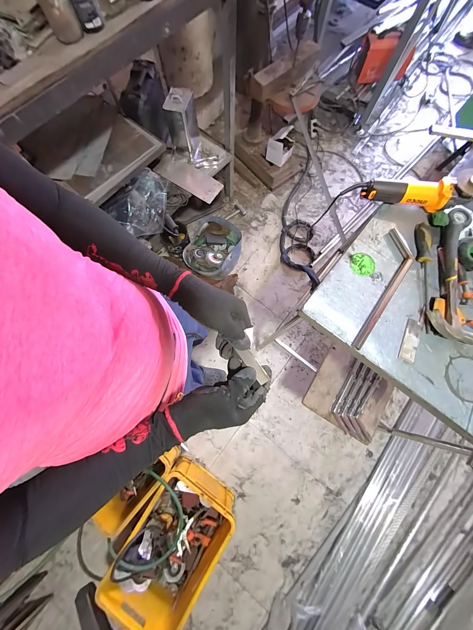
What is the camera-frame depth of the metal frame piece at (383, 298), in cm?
59.3
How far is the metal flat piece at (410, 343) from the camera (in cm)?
56.8
